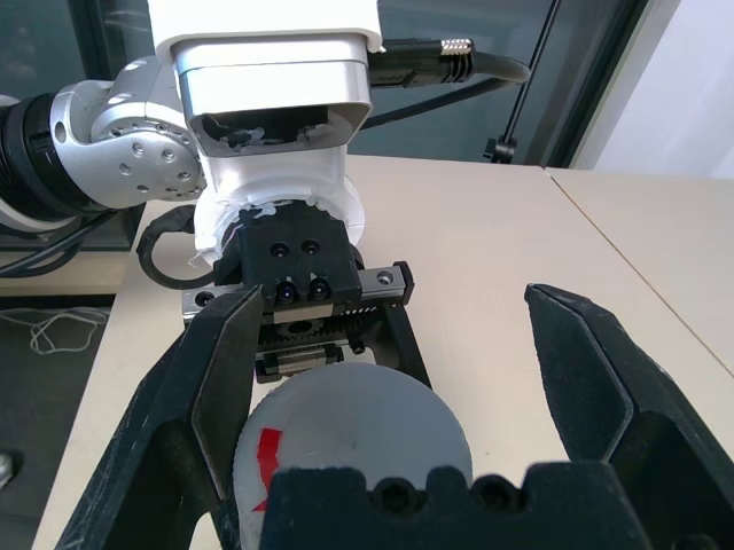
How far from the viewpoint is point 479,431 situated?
0.354 m

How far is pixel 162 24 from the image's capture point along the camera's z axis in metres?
0.121

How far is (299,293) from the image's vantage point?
13.3cm

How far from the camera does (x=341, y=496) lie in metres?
0.061

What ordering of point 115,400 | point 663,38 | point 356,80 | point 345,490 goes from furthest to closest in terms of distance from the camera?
point 663,38, point 115,400, point 356,80, point 345,490

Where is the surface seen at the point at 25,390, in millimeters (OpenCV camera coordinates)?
(-820, 289, 1116)

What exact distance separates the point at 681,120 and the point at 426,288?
1.644 metres

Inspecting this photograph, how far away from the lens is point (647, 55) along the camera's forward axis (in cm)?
153.3

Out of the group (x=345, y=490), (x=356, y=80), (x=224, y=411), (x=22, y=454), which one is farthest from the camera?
(x=22, y=454)

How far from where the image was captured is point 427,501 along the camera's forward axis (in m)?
0.061

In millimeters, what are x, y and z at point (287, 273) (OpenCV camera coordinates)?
(-21, 0, 136)

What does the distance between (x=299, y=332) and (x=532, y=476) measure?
0.335 ft

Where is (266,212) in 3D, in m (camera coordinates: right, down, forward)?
(-0.031, -0.021, 0.153)

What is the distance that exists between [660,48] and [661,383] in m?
1.890

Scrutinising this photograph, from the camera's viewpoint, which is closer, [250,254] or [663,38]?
[250,254]

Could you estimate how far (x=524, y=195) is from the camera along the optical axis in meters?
0.709

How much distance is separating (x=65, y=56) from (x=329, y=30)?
134.8 cm

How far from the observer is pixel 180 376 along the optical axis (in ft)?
0.271

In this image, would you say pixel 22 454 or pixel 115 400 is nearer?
pixel 115 400

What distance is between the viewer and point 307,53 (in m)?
0.130

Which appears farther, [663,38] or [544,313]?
[663,38]

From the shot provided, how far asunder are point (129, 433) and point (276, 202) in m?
0.096

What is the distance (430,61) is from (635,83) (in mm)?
1815
